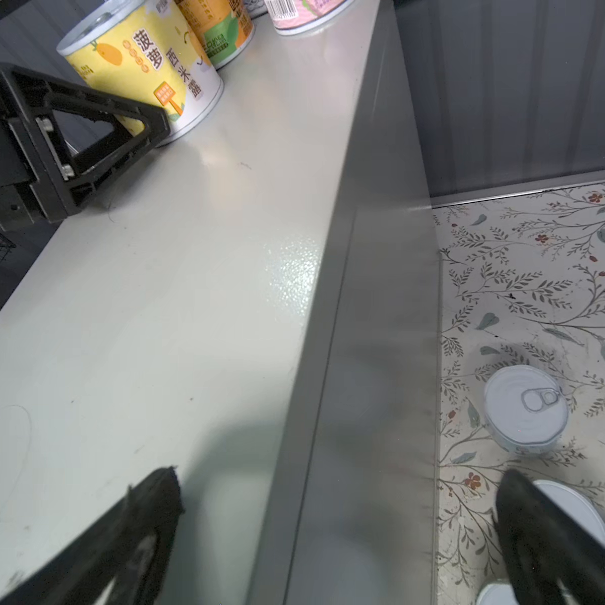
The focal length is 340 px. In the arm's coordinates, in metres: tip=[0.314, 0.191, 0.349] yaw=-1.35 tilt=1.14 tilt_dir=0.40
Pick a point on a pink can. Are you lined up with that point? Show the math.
Pink can: pixel (303, 21)
Spot straight below the gripper: (454, 543)
Gap right in the image: about -0.010 m
Gap up in the image: about 0.267 m
Image right, in the arm's axes = (cos(yaw), sin(yaw)) = (cos(-1.35), sin(-1.35)) = (0.219, -0.976)
Image up, in the arm's axes = (-sin(yaw), cos(yaw)) = (0.976, 0.219)
Move = gap right * image right + gap up * image up = -0.010 * (0.219, -0.976) + 0.267 * (0.976, 0.219) = (0.258, 0.068) m
Target = tip + move = (0.314, 0.191) + (0.258, 0.068) = (0.572, 0.259) m
Distance to move = sqrt(0.258^2 + 0.068^2) = 0.267 m
Lined up (within 0.02 m)? 0.267 >= 0.02, so no
